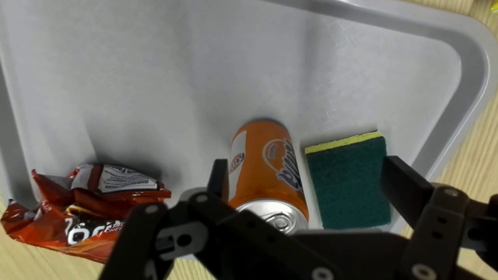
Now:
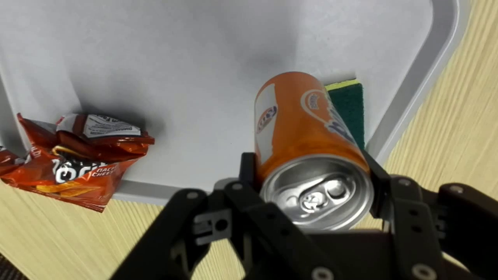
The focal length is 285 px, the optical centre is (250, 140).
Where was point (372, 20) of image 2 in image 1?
[398, 75]
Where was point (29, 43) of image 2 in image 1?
[49, 97]
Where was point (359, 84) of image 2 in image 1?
[382, 138]
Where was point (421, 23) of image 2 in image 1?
[449, 78]
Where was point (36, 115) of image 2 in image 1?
[50, 165]
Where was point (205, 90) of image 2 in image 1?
[224, 141]
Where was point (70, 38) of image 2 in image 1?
[90, 92]
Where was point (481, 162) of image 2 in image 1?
out of view
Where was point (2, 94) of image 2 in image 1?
[17, 146]
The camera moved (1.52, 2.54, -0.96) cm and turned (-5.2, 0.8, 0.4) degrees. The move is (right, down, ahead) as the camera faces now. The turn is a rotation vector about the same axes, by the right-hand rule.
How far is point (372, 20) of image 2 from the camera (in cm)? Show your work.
Same point in image 1: (398, 75)
Lens distortion: small
With the camera's turn undone = (398, 75) rotated by (5.2, -0.8, -0.4) degrees = (396, 47)
Parallax in y = 47 - 20 = 27 px
Pixels from centre = 47 - 140 = -93 px
Depth = (focal length * move down - pixels from centre * move ahead) / parallax = (285 * 2.54 - (-93) * (-0.96)) / 27 = (723.9 - 89.28) / 27 = 634.62 / 27 = 23.5 cm
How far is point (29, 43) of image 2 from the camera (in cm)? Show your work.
Same point in image 1: (49, 97)
Lens distortion: small
With the camera's turn undone = (49, 97) rotated by (5.2, -0.8, -0.4) degrees = (39, 71)
Parallax in y = 71 - 43 = 28 px
Pixels from centre = 71 - 140 = -69 px
Depth = (focal length * move down - pixels from centre * move ahead) / parallax = (285 * 2.54 - (-69) * (-0.96)) / 28 = (723.9 - 66.24) / 28 = 657.66 / 28 = 23.5 cm
